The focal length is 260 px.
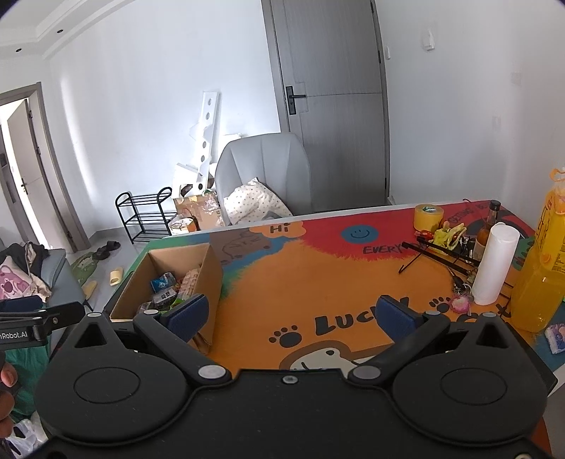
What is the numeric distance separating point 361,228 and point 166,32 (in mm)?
2238

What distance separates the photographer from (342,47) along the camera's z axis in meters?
1.620

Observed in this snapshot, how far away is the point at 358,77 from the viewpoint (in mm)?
1738

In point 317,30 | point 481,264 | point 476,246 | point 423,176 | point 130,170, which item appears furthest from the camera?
point 130,170

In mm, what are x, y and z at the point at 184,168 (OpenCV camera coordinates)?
(-848, -524, 1962)

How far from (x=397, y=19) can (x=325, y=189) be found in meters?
1.509

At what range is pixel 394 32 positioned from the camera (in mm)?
1269

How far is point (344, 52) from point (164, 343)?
2.162 m

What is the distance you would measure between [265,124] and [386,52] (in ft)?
3.677

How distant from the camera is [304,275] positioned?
21.42 inches

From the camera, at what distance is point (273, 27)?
1.548 metres

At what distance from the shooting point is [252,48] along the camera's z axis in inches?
65.13

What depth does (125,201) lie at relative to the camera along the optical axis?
222.2cm

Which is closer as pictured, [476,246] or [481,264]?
[481,264]

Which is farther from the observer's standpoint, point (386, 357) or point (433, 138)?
point (433, 138)

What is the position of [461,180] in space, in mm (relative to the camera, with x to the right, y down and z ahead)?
(771, -238, 992)

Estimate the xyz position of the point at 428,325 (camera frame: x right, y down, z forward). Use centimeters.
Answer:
(4.7, 3.1, 7.8)

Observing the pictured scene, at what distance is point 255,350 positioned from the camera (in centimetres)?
39.5

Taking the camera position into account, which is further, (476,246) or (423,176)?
(423,176)

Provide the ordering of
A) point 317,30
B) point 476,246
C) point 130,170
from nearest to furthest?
point 476,246
point 317,30
point 130,170

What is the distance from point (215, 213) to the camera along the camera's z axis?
199.8 centimetres

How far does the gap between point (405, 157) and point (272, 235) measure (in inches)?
55.11

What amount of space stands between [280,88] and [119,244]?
2.132m
